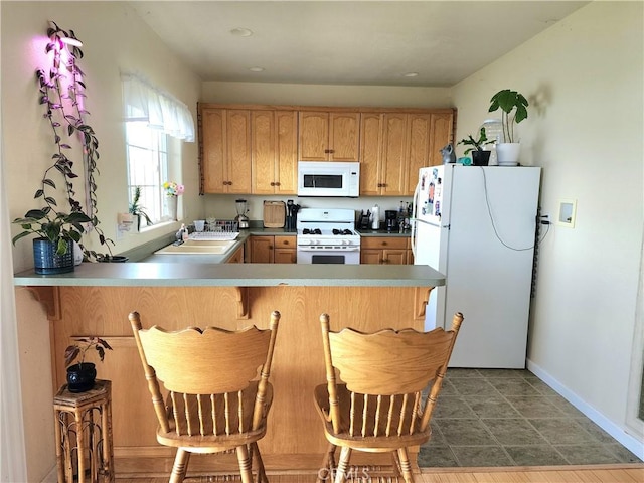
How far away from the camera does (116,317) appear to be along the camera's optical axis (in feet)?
6.27

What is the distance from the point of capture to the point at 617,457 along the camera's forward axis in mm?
2264

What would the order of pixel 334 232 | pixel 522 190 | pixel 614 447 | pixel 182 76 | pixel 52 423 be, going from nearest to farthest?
pixel 52 423, pixel 614 447, pixel 522 190, pixel 182 76, pixel 334 232

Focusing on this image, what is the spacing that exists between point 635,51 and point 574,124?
56 cm

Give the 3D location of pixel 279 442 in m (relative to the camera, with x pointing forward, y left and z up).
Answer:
(2.03, 0.20, -0.95)

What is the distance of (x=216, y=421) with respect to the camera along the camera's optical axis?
1468mm

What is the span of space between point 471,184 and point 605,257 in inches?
40.0

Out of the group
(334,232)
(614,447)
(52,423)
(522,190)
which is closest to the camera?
(52,423)

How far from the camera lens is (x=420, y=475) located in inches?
81.2

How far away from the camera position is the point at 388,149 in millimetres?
4906

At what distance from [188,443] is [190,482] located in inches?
14.0

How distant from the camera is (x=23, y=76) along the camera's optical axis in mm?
1683

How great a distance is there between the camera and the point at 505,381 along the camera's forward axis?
3158 mm

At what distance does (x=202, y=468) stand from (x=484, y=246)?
2437 millimetres

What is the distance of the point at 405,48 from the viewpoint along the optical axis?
3646 millimetres

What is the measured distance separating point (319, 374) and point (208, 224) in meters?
3.06

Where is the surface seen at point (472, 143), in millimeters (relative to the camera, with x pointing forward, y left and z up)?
(3426, -1204, 785)

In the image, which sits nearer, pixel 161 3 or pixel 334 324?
pixel 334 324

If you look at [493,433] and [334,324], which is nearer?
[334,324]

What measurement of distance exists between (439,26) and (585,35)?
0.94m

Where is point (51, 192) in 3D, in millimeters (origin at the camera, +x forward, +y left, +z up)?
(1890, 1193, 215)

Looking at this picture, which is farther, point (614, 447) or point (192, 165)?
point (192, 165)

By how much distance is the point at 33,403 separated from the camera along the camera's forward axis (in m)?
1.79
